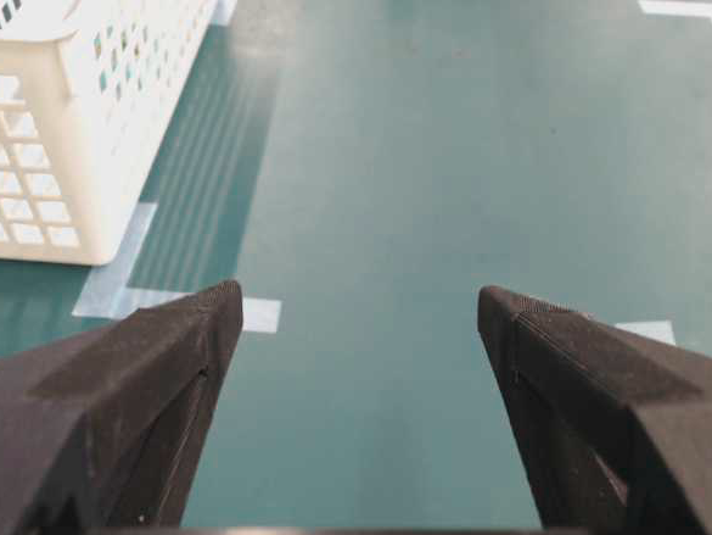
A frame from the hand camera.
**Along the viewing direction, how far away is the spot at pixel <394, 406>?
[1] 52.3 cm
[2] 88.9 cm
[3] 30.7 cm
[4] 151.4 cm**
3

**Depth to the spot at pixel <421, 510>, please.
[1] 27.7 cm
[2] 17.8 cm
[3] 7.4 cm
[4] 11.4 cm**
1

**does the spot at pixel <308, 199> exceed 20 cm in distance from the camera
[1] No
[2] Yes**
2

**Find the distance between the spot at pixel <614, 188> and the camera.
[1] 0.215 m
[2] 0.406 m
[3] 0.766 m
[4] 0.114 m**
2

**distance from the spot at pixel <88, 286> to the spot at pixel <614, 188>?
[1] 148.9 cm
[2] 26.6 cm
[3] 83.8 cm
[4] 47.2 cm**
2

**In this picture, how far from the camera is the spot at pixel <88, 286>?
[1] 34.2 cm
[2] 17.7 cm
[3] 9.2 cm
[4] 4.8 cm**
1

